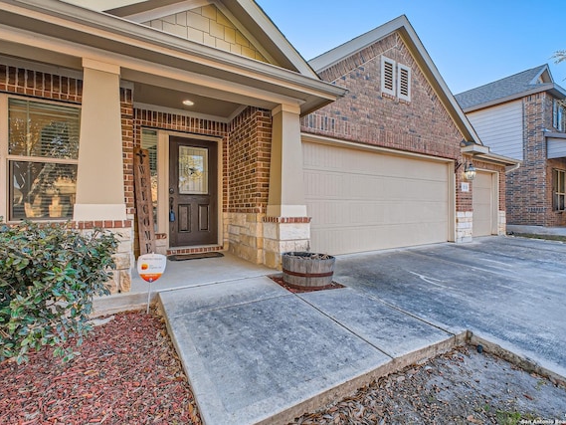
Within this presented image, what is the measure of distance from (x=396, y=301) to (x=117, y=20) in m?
3.91

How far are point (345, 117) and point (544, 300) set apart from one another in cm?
394

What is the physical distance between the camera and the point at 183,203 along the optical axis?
5087 millimetres

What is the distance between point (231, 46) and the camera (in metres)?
3.55

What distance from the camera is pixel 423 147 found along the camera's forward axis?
6.26 meters

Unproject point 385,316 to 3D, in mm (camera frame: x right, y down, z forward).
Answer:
(955, 961, 2508)

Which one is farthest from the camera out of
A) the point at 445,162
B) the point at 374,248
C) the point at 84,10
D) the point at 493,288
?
the point at 445,162

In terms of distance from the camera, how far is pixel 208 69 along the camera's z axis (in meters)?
3.12

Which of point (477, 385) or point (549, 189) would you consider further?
point (549, 189)

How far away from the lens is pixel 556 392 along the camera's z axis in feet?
5.29

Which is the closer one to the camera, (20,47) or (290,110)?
(20,47)

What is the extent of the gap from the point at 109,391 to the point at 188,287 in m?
1.54

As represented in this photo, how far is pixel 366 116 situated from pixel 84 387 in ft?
18.4

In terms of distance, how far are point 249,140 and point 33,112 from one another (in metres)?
2.68

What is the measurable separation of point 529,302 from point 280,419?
310 centimetres

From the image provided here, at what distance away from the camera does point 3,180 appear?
10.3 feet

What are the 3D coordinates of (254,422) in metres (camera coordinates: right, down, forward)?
(-0.14, 1.00, 1.30)

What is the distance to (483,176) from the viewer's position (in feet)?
27.3

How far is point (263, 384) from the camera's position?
1576 mm

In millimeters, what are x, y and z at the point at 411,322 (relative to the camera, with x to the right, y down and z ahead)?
(1131, 971, 2369)

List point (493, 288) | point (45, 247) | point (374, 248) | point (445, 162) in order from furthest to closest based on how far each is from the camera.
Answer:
point (445, 162) > point (374, 248) > point (493, 288) > point (45, 247)

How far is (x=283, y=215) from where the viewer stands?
3.87 meters

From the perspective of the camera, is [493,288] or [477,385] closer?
[477,385]
